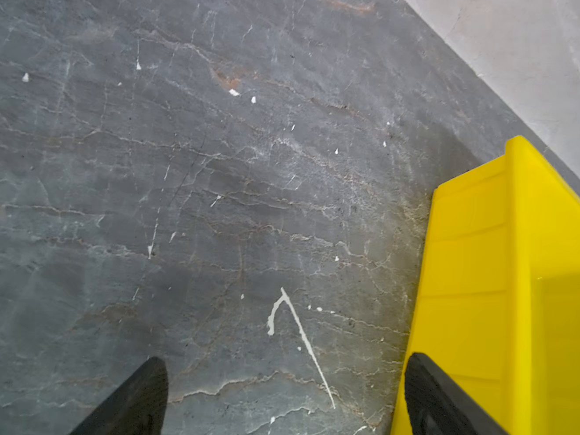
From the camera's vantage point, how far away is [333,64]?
25.7 cm

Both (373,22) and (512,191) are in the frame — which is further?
(373,22)

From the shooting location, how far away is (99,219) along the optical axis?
0.143 m

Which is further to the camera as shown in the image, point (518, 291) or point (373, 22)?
point (373, 22)

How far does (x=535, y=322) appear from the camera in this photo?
279 millimetres

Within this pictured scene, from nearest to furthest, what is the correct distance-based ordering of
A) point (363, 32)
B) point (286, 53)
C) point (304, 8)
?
1. point (286, 53)
2. point (304, 8)
3. point (363, 32)

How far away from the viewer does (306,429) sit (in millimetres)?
161

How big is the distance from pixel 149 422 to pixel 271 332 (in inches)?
3.38

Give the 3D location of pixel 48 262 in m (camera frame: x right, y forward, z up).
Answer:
(-0.106, 0.129, -0.018)

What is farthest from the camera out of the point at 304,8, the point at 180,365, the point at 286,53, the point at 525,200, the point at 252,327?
the point at 304,8

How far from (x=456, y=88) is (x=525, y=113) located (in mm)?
165

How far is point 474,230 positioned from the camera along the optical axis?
20.3 cm

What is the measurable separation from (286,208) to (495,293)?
12.8 cm

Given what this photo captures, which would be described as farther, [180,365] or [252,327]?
[252,327]

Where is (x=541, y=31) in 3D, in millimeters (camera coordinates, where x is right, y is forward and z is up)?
(310, 361, 215)

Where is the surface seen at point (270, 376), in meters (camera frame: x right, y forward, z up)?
(-0.010, 0.160, -0.079)

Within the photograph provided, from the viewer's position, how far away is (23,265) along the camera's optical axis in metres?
0.125

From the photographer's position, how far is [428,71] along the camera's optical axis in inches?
13.16

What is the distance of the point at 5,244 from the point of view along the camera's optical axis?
0.407ft

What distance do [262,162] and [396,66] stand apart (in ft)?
0.665

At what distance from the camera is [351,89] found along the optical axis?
0.852 ft

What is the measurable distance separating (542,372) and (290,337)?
0.244 metres
